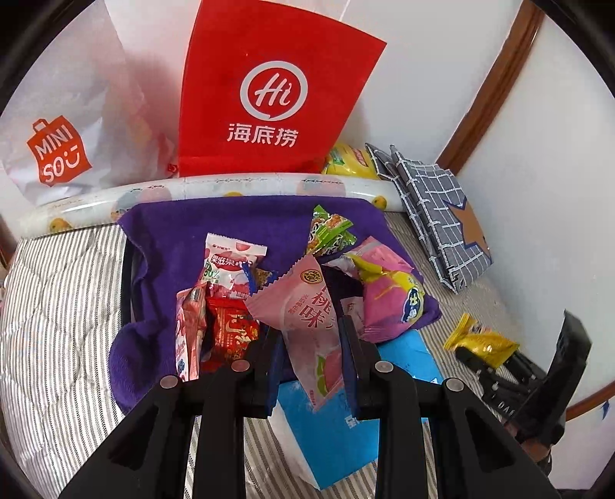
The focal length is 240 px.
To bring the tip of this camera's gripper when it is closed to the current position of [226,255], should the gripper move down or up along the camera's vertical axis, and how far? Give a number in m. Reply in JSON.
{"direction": "up", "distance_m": 0.041}

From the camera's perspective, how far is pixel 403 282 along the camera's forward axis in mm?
200

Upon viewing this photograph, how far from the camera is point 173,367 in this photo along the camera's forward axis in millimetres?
166

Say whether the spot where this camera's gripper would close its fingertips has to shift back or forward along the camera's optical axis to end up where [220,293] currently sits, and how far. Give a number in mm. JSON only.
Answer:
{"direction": "forward", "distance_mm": 79}

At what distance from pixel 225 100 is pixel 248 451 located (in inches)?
14.41

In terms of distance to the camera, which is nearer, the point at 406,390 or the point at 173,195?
the point at 406,390

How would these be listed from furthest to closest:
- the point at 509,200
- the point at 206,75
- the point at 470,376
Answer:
the point at 509,200 > the point at 470,376 > the point at 206,75

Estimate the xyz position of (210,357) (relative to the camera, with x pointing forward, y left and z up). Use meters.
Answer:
(0.171, 0.084, -0.079)

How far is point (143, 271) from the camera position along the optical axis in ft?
0.620

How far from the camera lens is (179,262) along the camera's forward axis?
0.226 metres

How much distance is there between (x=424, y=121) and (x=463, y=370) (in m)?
0.563

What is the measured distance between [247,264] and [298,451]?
17.7cm

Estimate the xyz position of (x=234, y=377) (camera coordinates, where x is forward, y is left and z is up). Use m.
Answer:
(0.070, 0.026, -0.039)

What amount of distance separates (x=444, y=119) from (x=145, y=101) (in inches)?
26.46

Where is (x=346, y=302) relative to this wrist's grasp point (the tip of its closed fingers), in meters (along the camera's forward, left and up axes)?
(0.127, -0.039, -0.011)

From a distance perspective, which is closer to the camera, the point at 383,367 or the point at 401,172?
the point at 383,367

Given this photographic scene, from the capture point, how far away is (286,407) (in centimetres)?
13.7

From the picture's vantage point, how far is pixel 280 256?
27.7 cm

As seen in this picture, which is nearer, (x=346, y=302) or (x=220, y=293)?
(x=220, y=293)

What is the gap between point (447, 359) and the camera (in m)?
0.273

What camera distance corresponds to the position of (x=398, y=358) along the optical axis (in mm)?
184

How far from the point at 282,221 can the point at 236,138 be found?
13.1 centimetres

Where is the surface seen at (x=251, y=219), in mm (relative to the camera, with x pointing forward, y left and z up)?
(288, 77, 53)

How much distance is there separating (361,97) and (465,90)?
0.333 m

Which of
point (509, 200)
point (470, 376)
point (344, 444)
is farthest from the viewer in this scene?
point (509, 200)

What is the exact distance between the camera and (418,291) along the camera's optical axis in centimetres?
20.1

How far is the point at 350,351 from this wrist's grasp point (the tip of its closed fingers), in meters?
0.045
